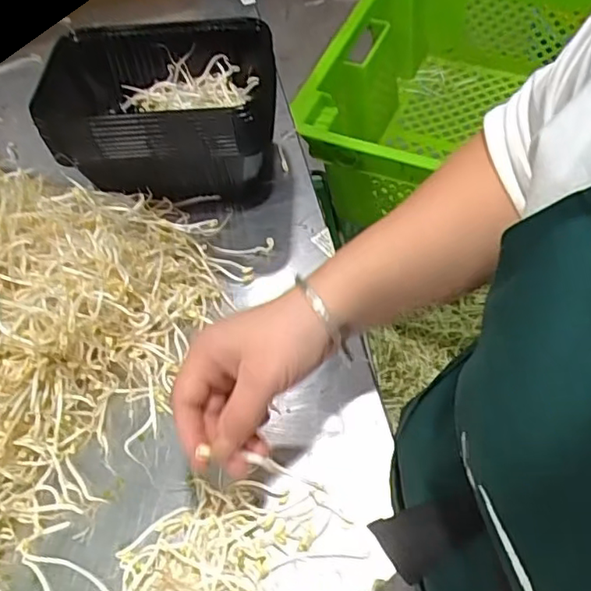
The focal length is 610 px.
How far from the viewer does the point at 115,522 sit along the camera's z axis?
39.3 centimetres

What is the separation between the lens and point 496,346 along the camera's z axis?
238 millimetres

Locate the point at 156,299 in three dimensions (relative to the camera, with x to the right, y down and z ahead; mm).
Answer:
(-103, 3, 454)

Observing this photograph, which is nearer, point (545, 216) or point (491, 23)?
point (545, 216)

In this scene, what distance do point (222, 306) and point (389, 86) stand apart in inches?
23.48

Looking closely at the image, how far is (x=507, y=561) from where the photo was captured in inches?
8.24

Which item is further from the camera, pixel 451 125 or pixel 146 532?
pixel 451 125

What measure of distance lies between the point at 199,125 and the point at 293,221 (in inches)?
4.79

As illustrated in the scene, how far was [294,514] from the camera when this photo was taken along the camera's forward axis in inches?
15.09

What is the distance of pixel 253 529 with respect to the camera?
0.377 m

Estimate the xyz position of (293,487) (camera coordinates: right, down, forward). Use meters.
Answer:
(-0.001, 0.124, 0.392)

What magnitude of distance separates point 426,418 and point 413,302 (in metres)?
0.077

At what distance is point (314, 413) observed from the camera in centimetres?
42.5

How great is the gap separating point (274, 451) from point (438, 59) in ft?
2.723

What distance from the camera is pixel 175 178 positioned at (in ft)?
1.730

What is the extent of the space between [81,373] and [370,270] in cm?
22.9

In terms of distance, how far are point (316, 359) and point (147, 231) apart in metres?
0.230

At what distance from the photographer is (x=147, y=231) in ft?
1.614

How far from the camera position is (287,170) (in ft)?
1.841

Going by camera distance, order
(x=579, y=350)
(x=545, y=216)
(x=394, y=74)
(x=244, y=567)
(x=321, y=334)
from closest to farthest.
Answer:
1. (x=579, y=350)
2. (x=545, y=216)
3. (x=321, y=334)
4. (x=244, y=567)
5. (x=394, y=74)

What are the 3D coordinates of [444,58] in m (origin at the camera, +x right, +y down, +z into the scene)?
(0.249, -0.397, 1.021)

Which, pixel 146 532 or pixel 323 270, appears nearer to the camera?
pixel 323 270

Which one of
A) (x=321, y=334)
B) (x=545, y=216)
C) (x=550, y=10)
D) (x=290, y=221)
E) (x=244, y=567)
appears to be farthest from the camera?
(x=550, y=10)
